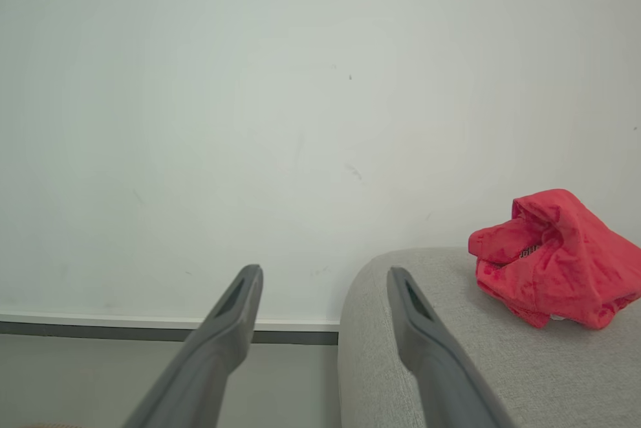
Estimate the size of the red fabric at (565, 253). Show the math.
Actual size ≈ 12.7 cm
Edges: (517, 315), (596, 216)
Size in the image = √((596 - 517)² + (315 - 216)²) = 127 px
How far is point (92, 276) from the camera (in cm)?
71.5
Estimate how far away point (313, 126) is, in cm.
58.0
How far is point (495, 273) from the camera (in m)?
0.349
